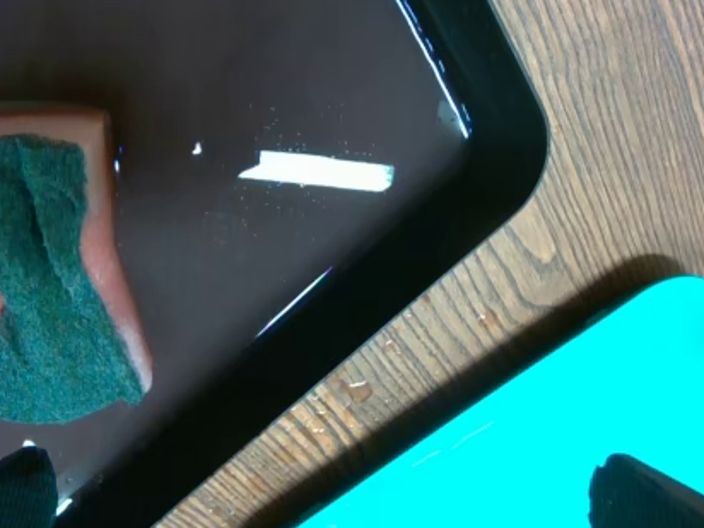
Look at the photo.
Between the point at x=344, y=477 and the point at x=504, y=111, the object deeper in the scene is the point at x=344, y=477.
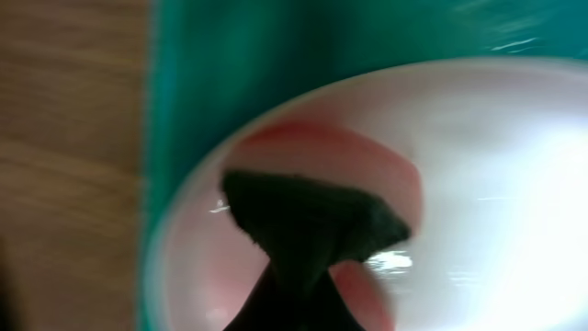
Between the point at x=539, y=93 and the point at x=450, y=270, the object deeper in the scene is the point at x=450, y=270.
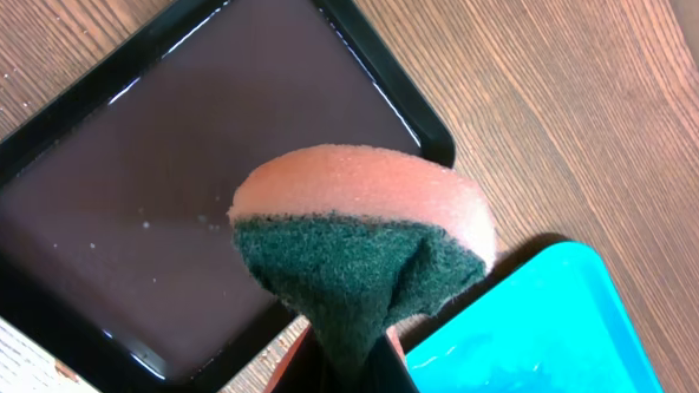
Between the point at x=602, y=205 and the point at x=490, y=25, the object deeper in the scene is the point at x=602, y=205.
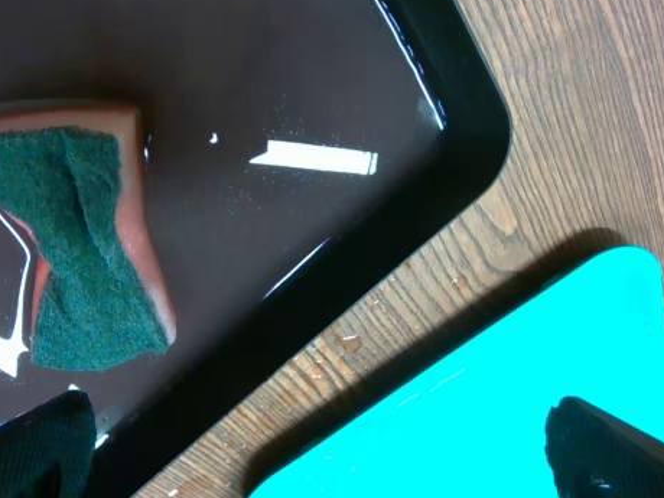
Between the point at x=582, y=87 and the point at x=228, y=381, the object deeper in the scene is the point at x=582, y=87.
